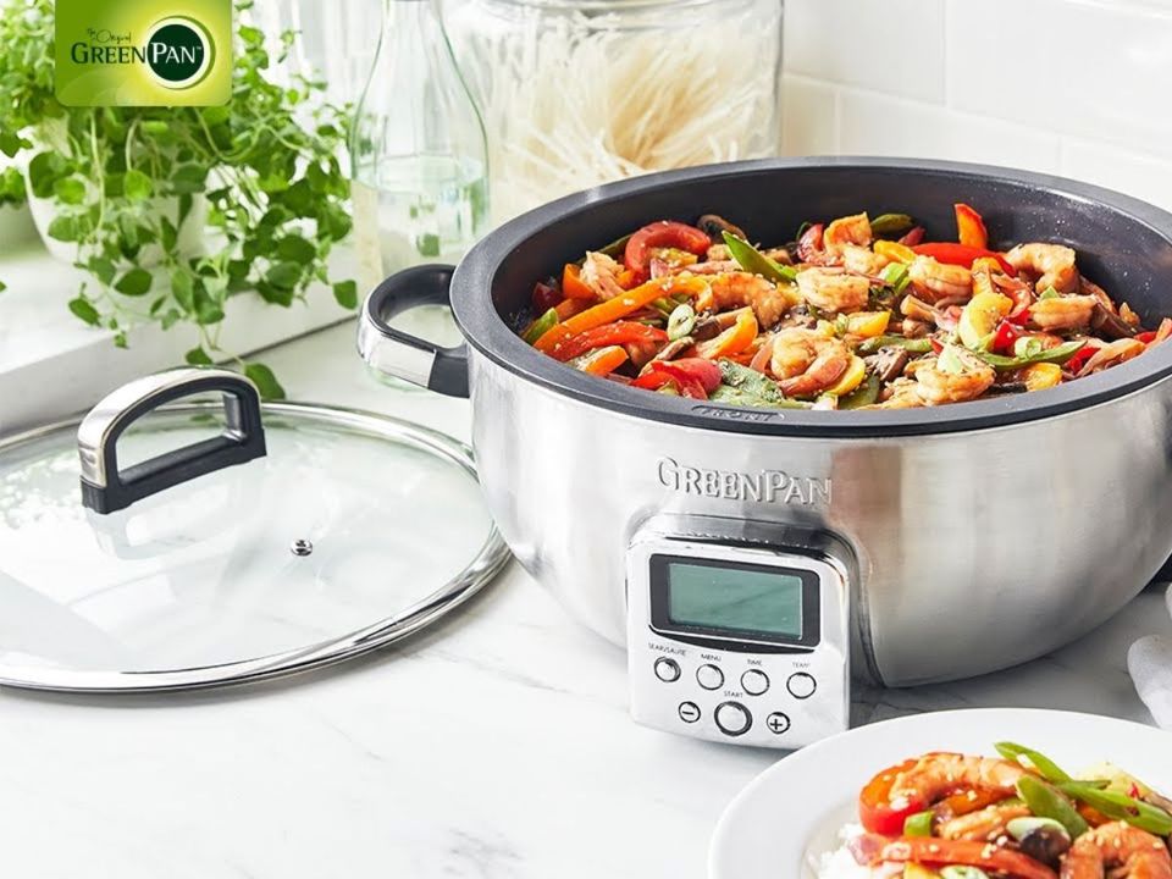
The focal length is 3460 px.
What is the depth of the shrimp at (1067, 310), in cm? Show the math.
Edges: (1028, 310), (1095, 308)
True span ≈ 3.0 cm
Span in pixels = √((1095 - 1028)² + (310 - 308)²) = 67 px
Depth = focal length · true span / span in pixels = 3460 · 3.0 / 67 = 154.9 cm
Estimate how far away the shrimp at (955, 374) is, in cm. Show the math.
Edges: (914, 374), (996, 374)
True span ≈ 3.6 cm
Span in pixels = 996 - 914 = 82 px
Depth = focal length · true span / span in pixels = 3460 · 3.6 / 82 = 151.9 cm
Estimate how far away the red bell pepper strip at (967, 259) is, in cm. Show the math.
Edges: (912, 248), (1012, 266)
True span ≈ 4.8 cm
Span in pixels = √((1012 - 912)² + (266 - 248)²) = 102 px
Depth = focal length · true span / span in pixels = 3460 · 4.8 / 102 = 162.8 cm
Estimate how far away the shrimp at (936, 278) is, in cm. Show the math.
Edges: (908, 272), (972, 291)
True span ≈ 3.1 cm
Span in pixels = √((972 - 908)² + (291 - 272)²) = 67 px
Depth = focal length · true span / span in pixels = 3460 · 3.1 / 67 = 160.1 cm
